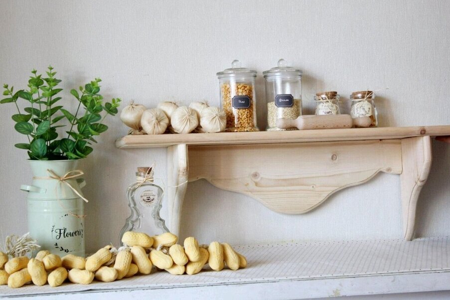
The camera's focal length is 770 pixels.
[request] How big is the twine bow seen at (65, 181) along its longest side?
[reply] 0.4 feet
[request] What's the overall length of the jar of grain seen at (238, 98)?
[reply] 0.5 feet
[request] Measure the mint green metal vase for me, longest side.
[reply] 0.6 feet
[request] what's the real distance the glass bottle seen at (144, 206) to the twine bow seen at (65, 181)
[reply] 0.5 feet
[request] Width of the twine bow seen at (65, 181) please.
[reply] 0.2 feet
